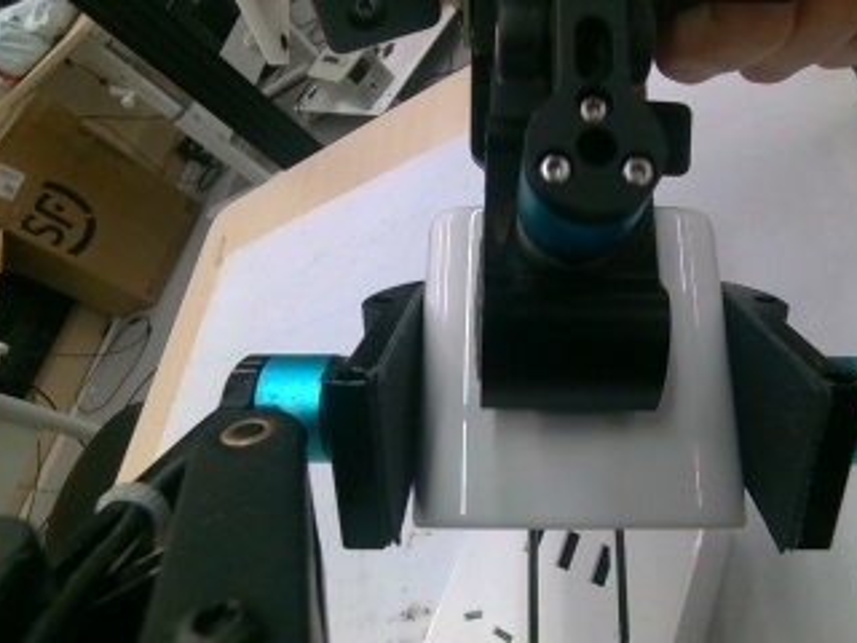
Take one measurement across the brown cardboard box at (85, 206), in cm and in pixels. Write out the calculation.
Physical size ≈ 58.2 cm
Opposite edges: (35, 278), (123, 153)
Size in pixels = √((123 − 35)² + (278 − 153)²) = 153 px
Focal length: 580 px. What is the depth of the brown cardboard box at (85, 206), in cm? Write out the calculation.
Distance from the camera = focal length × physical size ÷ size in pixels = 580 × 58.2 ÷ 153 = 220.6 cm
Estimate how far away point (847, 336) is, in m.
0.216
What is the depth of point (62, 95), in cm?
221.0
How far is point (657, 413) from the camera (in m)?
0.089
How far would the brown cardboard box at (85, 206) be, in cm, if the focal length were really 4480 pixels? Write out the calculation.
Distance from the camera = focal length × physical size ÷ size in pixels = 4480 × 58.2 ÷ 153 = 1704.2 cm
